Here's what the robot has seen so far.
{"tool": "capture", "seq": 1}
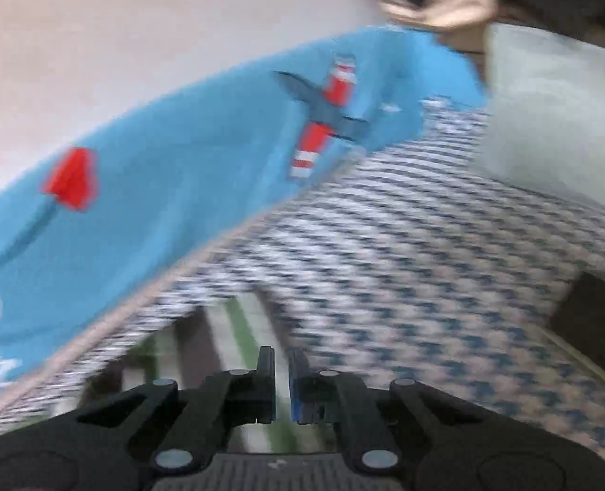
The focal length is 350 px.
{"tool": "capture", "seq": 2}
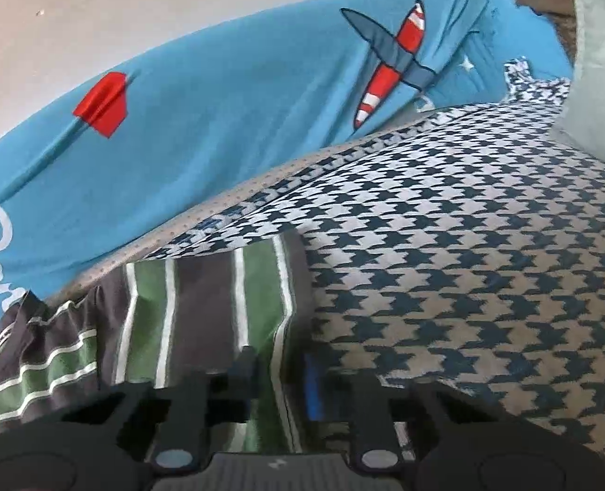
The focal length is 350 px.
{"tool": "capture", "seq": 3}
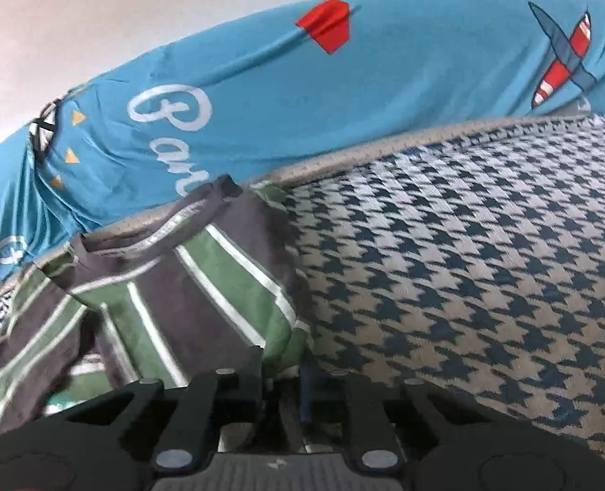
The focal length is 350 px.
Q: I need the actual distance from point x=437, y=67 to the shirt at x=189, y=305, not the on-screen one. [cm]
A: 31.2 cm
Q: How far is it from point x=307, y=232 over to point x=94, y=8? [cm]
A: 38.9 cm
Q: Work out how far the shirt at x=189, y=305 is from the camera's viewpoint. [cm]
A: 21.3 cm
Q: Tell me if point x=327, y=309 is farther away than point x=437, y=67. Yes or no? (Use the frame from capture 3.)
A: No
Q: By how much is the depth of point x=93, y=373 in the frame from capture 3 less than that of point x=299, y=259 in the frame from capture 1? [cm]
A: 11.1 cm
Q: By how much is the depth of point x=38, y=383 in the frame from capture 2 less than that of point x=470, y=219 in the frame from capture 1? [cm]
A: 12.0 cm
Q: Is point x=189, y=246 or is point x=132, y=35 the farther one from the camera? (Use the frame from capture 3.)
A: Point x=132, y=35
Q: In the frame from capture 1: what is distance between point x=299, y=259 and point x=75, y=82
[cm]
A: 32.0 cm
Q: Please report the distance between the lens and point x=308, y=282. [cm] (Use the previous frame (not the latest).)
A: 19.7 cm
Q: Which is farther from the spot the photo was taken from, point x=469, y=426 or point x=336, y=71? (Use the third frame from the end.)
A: Point x=336, y=71
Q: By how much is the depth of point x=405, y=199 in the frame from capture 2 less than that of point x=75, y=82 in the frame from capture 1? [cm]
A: 6.1 cm
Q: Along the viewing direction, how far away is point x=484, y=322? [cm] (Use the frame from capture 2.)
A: 15.0 cm
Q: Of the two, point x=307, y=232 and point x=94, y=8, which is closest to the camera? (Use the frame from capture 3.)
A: Point x=307, y=232
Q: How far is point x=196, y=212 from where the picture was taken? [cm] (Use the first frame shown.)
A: 33.4 cm
